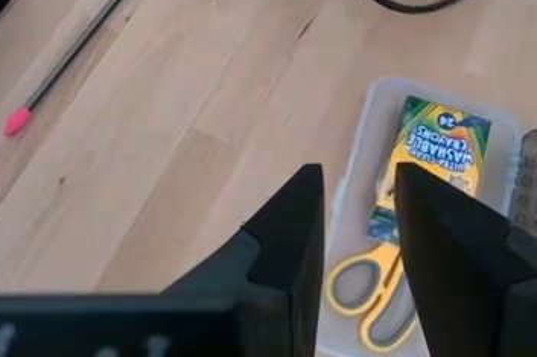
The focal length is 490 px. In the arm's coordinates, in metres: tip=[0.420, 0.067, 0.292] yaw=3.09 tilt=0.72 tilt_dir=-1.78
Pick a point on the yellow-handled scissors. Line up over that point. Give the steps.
Yellow-handled scissors: at (371, 292)
Going straight down, the gripper lands at: (275, 260)
Offset right in the image ≈ 0.078 m
Offset up in the image ≈ -0.023 m
Image right, in the arm's axes = (cos(yaw), sin(yaw)) = (cos(3.09), sin(3.09)) = (-0.999, 0.052)
Image up, in the arm's axes = (-sin(yaw), cos(yaw)) = (-0.052, -0.999)
Move = offset right × image right + offset up × image up = 0.078 × (-0.999, 0.052) + (-0.023) × (-0.052, -0.999) = (-0.077, 0.027) m
Goal = tip + move = (0.420, 0.067) + (-0.077, 0.027) = (0.343, 0.094) m
Distance to move = √((-0.077)² + 0.027²) = 0.082 m
Lined up already (within 0.02 m)? 0.082 ≥ 0.02, so no
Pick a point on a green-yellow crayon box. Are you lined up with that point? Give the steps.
Green-yellow crayon box: at (440, 145)
Going straight down, the gripper lands at: (275, 260)
Offset right in the image ≈ 0.128 m
Offset up in the image ≈ 0.090 m
Image right, in the arm's axes = (cos(yaw), sin(yaw)) = (cos(3.09), sin(3.09)) = (-0.999, 0.052)
Image up, in the arm's axes = (-sin(yaw), cos(yaw)) = (-0.052, -0.999)
Move = offset right × image right + offset up × image up = 0.128 × (-0.999, 0.052) + 0.090 × (-0.052, -0.999) = (-0.133, -0.083) m
Goal = tip + move = (0.420, 0.067) + (-0.133, -0.083) = (0.287, -0.016) m
Distance to move = √((-0.133)² + (-0.083)²) = 0.157 m
Lined up (within 0.02 m)? 0.157 ≥ 0.02, so no
